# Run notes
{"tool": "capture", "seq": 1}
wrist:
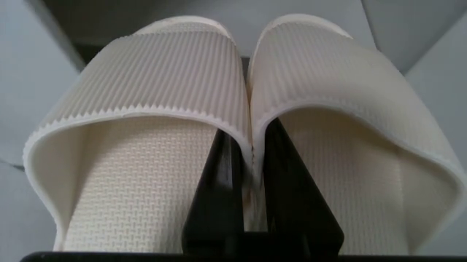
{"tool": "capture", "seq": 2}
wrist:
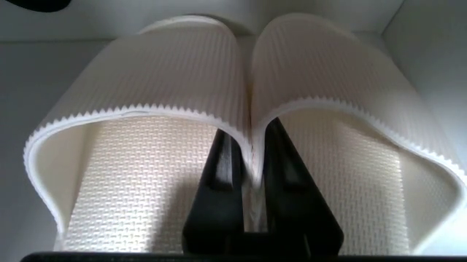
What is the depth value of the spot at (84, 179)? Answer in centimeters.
12.9

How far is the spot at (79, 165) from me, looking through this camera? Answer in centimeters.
12.9

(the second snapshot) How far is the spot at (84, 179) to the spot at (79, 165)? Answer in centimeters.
0.8

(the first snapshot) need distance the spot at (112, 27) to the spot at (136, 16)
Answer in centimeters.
2.8

